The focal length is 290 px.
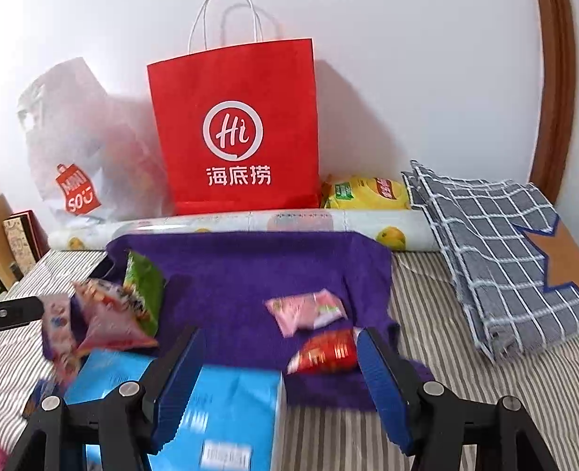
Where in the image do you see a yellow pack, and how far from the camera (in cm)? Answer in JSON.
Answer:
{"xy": [365, 193], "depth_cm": 42.5}

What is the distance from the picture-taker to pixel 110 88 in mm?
418

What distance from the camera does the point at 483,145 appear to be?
16.82 inches

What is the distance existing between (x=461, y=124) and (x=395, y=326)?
0.40 m

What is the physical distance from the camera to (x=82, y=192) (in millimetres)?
382

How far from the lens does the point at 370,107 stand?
42.7cm

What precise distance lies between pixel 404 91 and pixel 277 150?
0.24m

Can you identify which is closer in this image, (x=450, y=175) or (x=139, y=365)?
(x=139, y=365)

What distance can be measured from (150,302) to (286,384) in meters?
0.17

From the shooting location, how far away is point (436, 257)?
354mm

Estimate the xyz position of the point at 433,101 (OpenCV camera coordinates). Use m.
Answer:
(0.241, -0.228, 0.405)

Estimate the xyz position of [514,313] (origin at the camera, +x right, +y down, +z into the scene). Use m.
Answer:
(0.224, 0.071, 0.215)

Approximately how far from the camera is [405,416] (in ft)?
0.20

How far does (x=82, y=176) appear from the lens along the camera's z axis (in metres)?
0.36

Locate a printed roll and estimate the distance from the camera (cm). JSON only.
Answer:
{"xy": [248, 224], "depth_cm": 36.4}

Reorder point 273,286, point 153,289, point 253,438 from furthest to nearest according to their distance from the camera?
point 273,286 > point 153,289 > point 253,438

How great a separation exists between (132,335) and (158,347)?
0.101 feet

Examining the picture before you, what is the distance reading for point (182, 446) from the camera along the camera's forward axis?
0.381 ft

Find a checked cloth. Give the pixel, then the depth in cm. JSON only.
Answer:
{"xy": [505, 254], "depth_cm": 28.8}

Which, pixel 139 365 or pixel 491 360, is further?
pixel 491 360

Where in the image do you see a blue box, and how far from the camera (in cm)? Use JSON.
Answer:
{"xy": [220, 428], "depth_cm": 12.7}

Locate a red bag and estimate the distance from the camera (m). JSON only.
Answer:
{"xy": [239, 128], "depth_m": 0.357}
